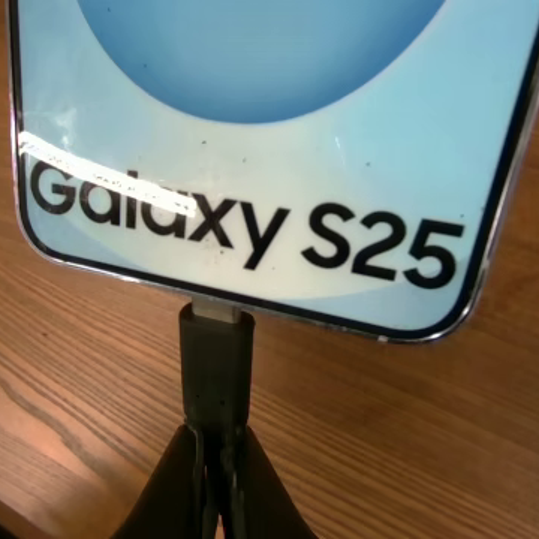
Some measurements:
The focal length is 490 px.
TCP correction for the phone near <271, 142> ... right: 0 inches and up: 2 inches
